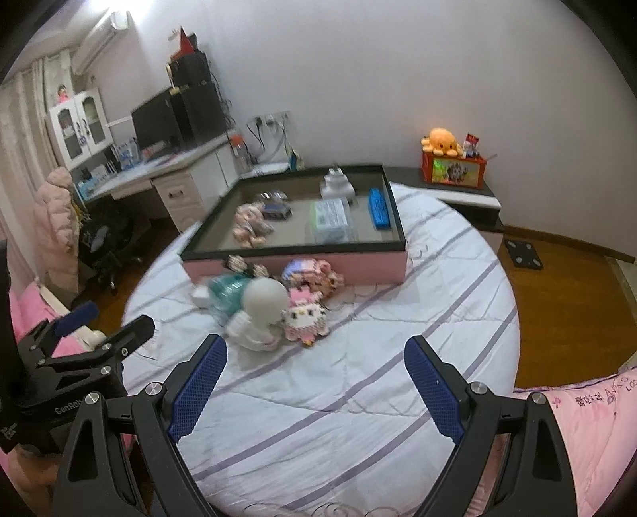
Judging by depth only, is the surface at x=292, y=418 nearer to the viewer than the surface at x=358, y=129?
Yes

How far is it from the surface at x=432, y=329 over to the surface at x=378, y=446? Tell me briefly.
approx 12.3 centimeters

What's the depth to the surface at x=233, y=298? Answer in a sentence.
The depth is 24.2 centimeters.

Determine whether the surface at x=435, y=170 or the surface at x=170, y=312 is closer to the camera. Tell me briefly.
The surface at x=170, y=312.

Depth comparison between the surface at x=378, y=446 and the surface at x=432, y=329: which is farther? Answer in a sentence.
The surface at x=432, y=329 sits farther back.

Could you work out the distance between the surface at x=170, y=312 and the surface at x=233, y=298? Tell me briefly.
Straight line: 12.2 centimeters.

